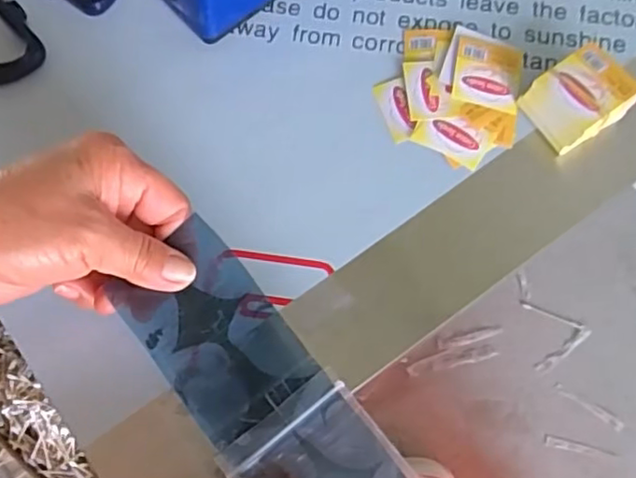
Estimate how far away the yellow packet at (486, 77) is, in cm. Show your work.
Endpoints: (491, 39), (481, 108)
Real size ≈ 4.0 cm
Size in the image = √((491 - 481)² + (108 - 39)²) = 70 px
Focal length ≈ 630 px
Distance from the camera = focal length × real size / size in the image = 630 × 4.0 / 70 = 36.0 cm
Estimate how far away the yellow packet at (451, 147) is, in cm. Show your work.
Endpoints: (415, 123), (483, 160)
Real size ≈ 4.4 cm
Size in the image = √((483 - 415)² + (160 - 123)²) = 77 px
Distance from the camera = focal length × real size / size in the image = 630 × 4.4 / 77 = 36.0 cm
